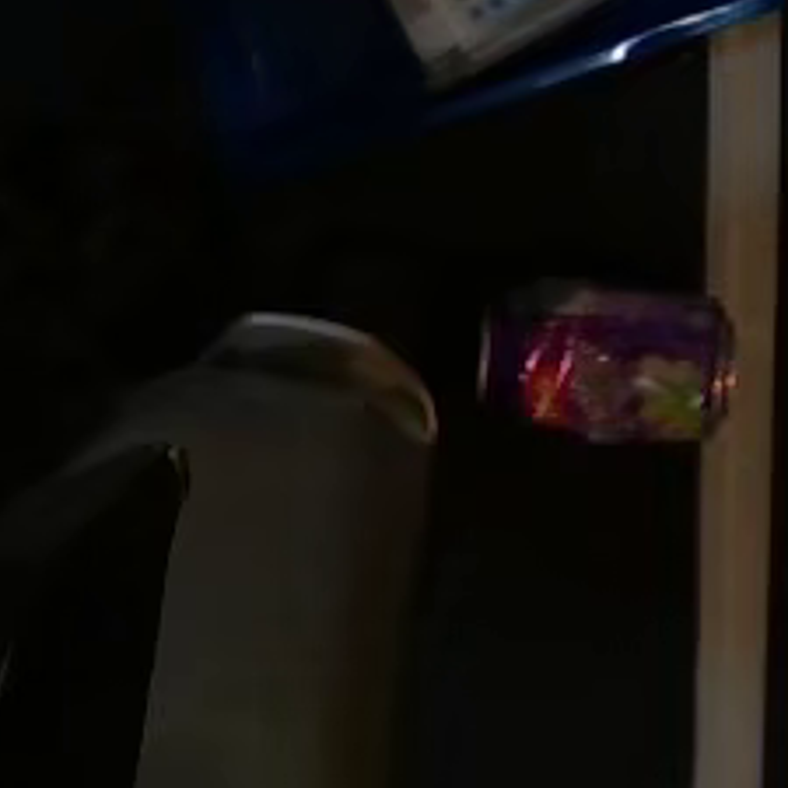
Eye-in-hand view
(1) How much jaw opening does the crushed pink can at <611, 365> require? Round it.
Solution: About 0.07 m, judging by the image.
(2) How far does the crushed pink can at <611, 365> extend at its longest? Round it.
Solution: I'd say 0.11 m.
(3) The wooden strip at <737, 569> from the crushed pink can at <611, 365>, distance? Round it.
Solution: About 0.13 m.
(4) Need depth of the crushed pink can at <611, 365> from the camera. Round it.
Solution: Estimated at 0.58 m.
